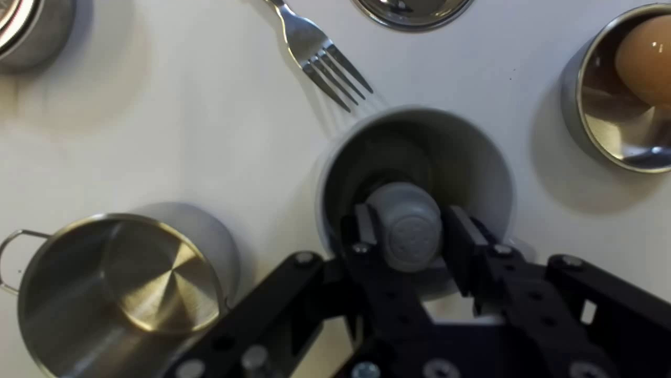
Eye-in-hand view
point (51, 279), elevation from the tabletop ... 5.3 cm
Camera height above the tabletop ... 24.7 cm
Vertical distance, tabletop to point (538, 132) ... 0.0 cm
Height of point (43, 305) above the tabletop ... 5.7 cm
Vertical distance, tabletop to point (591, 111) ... 0.0 cm
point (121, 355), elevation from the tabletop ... 3.4 cm
